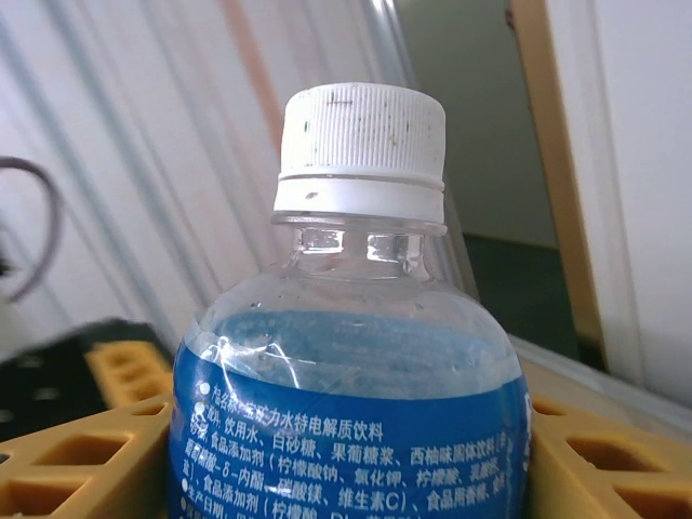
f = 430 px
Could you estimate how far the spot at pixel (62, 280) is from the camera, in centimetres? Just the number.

60.3

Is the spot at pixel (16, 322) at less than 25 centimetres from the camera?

No.

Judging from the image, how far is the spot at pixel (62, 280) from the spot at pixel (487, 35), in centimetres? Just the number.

246.6

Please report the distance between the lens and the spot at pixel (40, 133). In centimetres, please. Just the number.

56.5

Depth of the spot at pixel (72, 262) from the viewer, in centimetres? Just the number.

60.6

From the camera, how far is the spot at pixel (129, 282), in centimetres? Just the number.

64.1

